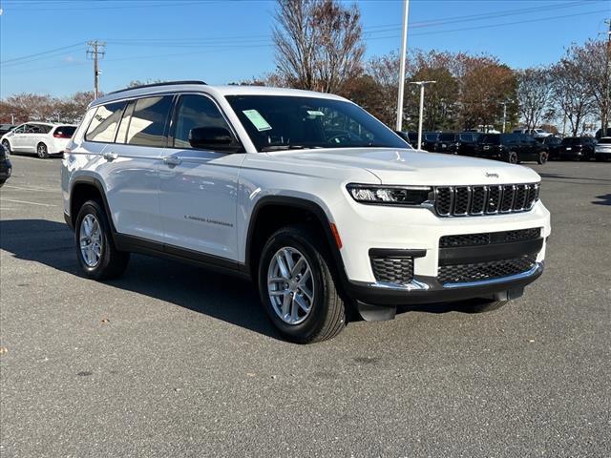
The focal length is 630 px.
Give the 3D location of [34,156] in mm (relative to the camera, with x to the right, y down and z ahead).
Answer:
(-13382, -3611, 31375)

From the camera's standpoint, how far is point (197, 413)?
11.4 ft

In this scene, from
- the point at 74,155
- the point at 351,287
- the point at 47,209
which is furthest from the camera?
the point at 47,209

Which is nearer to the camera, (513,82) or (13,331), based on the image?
(13,331)

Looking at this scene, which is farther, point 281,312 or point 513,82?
point 513,82

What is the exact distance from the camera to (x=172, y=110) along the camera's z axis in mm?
5680

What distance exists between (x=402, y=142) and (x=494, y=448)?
3.32 meters

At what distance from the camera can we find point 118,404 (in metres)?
3.61

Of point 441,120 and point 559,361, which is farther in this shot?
point 441,120

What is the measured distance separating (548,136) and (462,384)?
4207 centimetres

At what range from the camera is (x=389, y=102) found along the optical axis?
49188mm

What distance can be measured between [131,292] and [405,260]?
3.15 metres

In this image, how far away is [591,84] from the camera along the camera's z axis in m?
51.9

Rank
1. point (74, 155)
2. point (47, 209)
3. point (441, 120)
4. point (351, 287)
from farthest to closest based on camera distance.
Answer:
point (441, 120) → point (47, 209) → point (74, 155) → point (351, 287)

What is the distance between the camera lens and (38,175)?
68.0 feet

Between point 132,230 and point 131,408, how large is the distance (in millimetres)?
2757

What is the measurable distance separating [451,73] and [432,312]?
167 feet

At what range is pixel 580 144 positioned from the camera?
3969 centimetres

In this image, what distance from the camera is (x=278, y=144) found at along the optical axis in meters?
4.98

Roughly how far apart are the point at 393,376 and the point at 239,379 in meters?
0.96

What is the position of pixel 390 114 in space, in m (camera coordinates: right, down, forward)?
(6.62, -8.84, 49.19)

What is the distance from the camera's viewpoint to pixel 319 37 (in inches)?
1159

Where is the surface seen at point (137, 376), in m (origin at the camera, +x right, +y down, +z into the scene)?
(-1.06, 0.93, 4.00)
